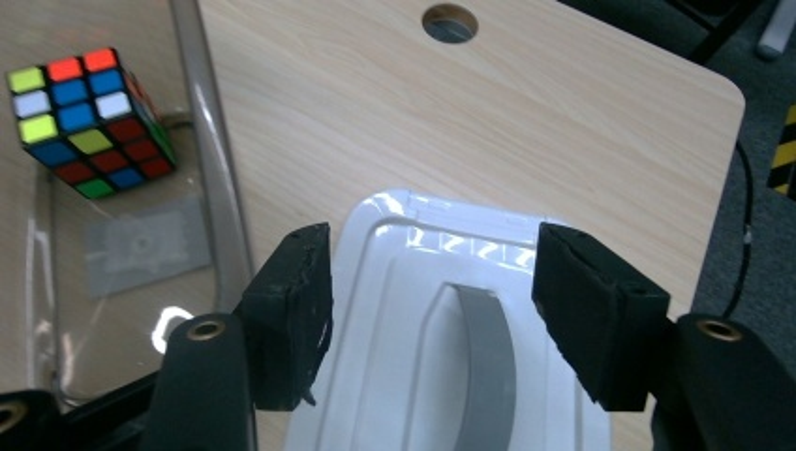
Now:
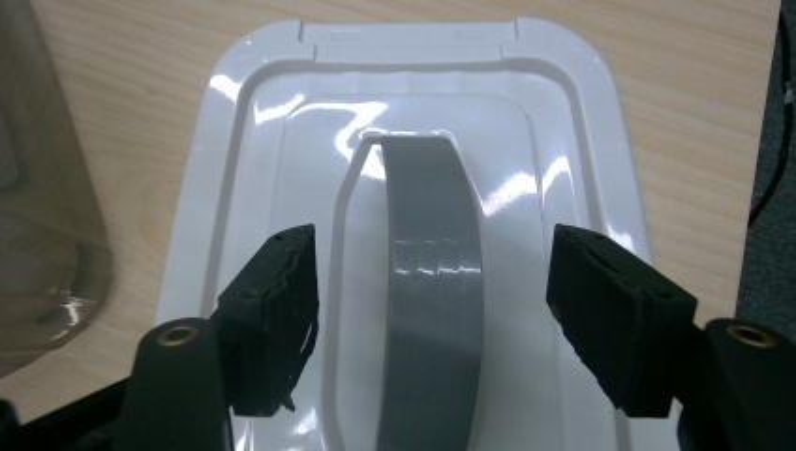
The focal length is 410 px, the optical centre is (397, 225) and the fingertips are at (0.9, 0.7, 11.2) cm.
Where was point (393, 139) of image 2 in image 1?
[462, 286]
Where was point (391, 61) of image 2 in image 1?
[466, 232]
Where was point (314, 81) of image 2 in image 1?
[414, 235]
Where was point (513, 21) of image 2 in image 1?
[544, 218]
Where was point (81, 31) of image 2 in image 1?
[259, 161]
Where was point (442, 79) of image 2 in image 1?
[495, 249]
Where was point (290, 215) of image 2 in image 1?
[388, 327]
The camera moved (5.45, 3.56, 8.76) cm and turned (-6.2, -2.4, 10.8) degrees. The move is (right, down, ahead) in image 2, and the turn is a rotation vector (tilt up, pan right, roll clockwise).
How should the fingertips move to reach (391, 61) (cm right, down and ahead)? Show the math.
In image 1: (466, 232)
Lens distortion: small
With the camera's turn undone = (466, 232) rotated by (6.2, 2.4, -10.8) degrees = (480, 173)
Disparity in y = 173 - 61 = 112 px
Pixels from centre = 173 - 225 = -52 px
Depth = (focal length * move down - pixels from centre * move ahead) / disparity = (410 * 3.56 - (-52) * 8.76) / 112 = (1459.6 - (-455.52)) / 112 = 1915.12 / 112 = 17.1 cm
Right of the camera = (x - centre x) * depth / focal length = (391 - 397) * 17.1 / 410 = -0.3 cm
Down from the camera = (y - centre y) * depth / focal length = (61 - 225) * 17.1 / 410 = -6.8 cm
From the fingertips = (right, down, depth) - fingertips = (-0.3, -6.8, 17.1) - (0.9, 0.7, 11.2) = (-1.2, -7.5, 5.9) cm
Would the fingertips close on that exact spot? no
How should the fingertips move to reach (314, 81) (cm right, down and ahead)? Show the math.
In image 1: (414, 235)
Lens distortion: small
With the camera's turn undone = (414, 235) rotated by (6.2, 2.4, -10.8) degrees = (429, 186)
Disparity in x = 429 - 314 = 115 px
Pixels from centre = 429 - 397 = 32 px
Depth = (focal length * move right - pixels from centre * move ahead) / disparity = (410 * 5.45 - 32 * 8.76) / 115 = (2234.5 - 280.32) / 115 = 1954.18 / 115 = 17.0 cm
Right of the camera = (x - centre x) * depth / focal length = (314 - 397) * 17.0 / 410 = -3.4 cm
Down from the camera = (y - centre y) * depth / focal length = (81 - 225) * 17.0 / 410 = -6.0 cm
From the fingertips = (right, down, depth) - fingertips = (-3.4, -6.0, 17.0) - (0.9, 0.7, 11.2) = (-4.3, -6.7, 5.8) cm
Would the fingertips close on that exact spot? no
